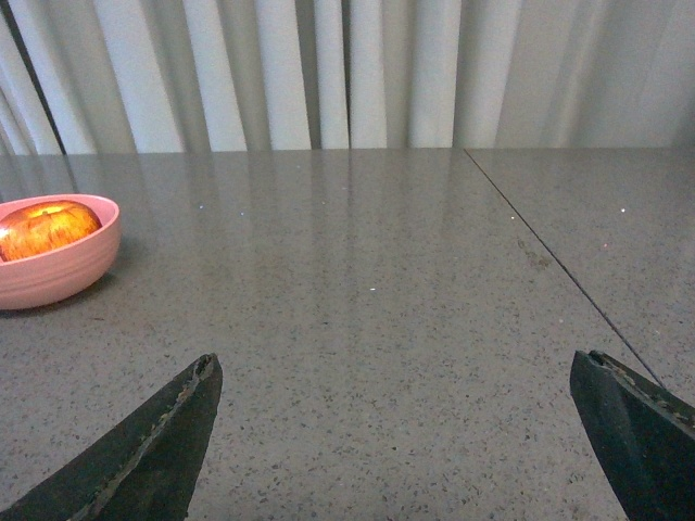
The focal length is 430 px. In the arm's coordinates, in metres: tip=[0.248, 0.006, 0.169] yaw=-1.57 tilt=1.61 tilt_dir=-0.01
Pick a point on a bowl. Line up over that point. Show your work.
Bowl: at (41, 279)
Where the gripper would land: below the image
Gap right in the image ≈ -0.228 m
Gap up in the image ≈ 0.187 m
Image right, in the arm's axes = (cos(yaw), sin(yaw)) = (cos(-1.57), sin(-1.57)) = (0.001, -1.000)
Image up, in the arm's axes = (-sin(yaw), cos(yaw)) = (1.000, 0.001)
Move = gap right × image right + gap up × image up = -0.228 × (0.001, -1.000) + 0.187 × (1.000, 0.001) = (0.187, 0.228) m
Target = tip + move = (0.248, 0.006) + (0.187, 0.228) = (0.435, 0.234) m
Length of the move = √(0.187² + 0.228²) = 0.295 m
Already lined up (within 0.02 m)? 0.295 ≥ 0.02, so no
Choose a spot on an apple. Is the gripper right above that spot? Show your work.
Apple: at (37, 228)
Where the gripper would land: below the image
Gap right in the image ≈ -0.249 m
Gap up in the image ≈ 0.227 m
Image right, in the arm's axes = (cos(yaw), sin(yaw)) = (cos(-1.57), sin(-1.57)) = (0.001, -1.000)
Image up, in the arm's axes = (-sin(yaw), cos(yaw)) = (1.000, 0.001)
Move = gap right × image right + gap up × image up = -0.249 × (0.001, -1.000) + 0.227 × (1.000, 0.001) = (0.227, 0.249) m
Target = tip + move = (0.248, 0.006) + (0.227, 0.249) = (0.475, 0.255) m
Length of the move = √(0.227² + 0.249²) = 0.337 m
Lined up (within 0.02 m)? 0.337 ≥ 0.02, so no
